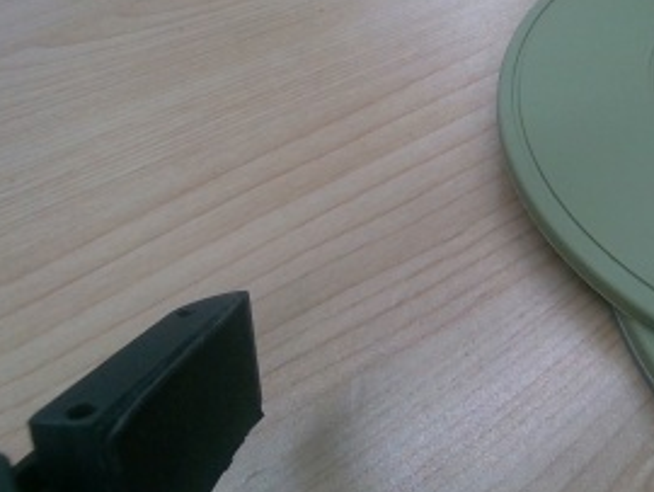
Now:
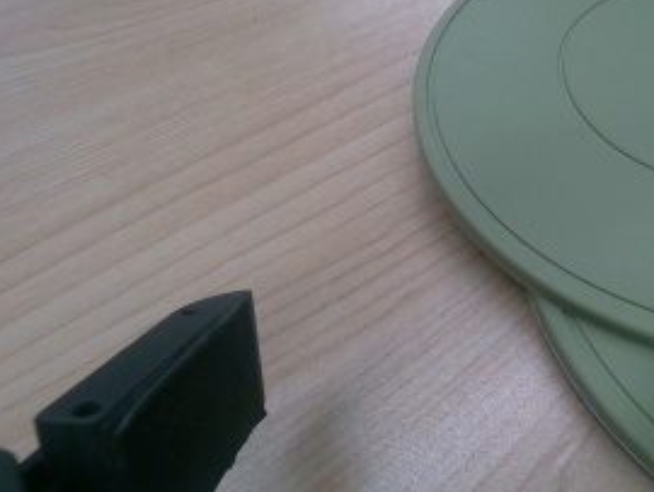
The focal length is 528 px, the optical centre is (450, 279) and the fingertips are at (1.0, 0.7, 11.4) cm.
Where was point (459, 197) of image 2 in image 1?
[534, 188]
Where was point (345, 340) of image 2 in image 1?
[422, 337]
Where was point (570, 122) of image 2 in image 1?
out of view
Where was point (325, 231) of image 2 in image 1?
[400, 226]
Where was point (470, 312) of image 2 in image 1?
[550, 313]
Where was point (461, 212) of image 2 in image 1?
[534, 203]
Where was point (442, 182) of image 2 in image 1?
[519, 174]
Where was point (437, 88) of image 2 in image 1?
[523, 79]
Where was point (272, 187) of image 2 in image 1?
[345, 180]
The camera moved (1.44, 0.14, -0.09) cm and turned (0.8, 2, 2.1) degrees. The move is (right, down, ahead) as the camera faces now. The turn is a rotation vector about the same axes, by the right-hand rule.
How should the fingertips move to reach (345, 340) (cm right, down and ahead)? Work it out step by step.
Match in image 1: (422, 337)
Lens distortion: small
Corrected for the turn = (422, 337) rotated by (-0.8, -2, -2.1) degrees = (406, 346)
Shift in x = 406 - 345 = 61 px
Pixels from centre = 406 - 450 = -44 px
Depth = (focal length * move right - pixels from centre * move ahead) / shift = (528 * 1.44 - (-44) * (-0.09)) / 61 = (760.32 - 3.96) / 61 = 756.36 / 61 = 12.4 cm
Right of the camera = (x - centre x) * depth / focal length = (345 - 450) * 12.4 / 528 = -2.5 cm
Down from the camera = (y - centre y) * depth / focal length = (340 - 279) * 12.4 / 528 = 1.4 cm
Offset = (right, down, depth) - fingertips = (-2.5, 1.4, 12.4) - (1.0, 0.7, 11.4) = (-3.5, 0.7, 1.0) cm
If I closed now, would that point be between the fingertips? maybe
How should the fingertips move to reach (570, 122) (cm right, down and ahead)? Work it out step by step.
Match in image 1: out of view, so can't triangulate
Estimated depth ~ 13.0 cm
Right of the camera = (x - centre x) * depth / focal length = (570 - 450) * 13.0 / 528 = 3.0 cm
Down from the camera = (y - centre y) * depth / focal length = (122 - 279) * 13.0 / 528 = -3.9 cm
Offset = (right, down, depth) - fingertips = (3.0, -3.9, 13.0) - (1.0, 0.7, 11.4) = (2.0, -4.6, 1.6) cm
If I closed now, would that point be between the fingertips? no
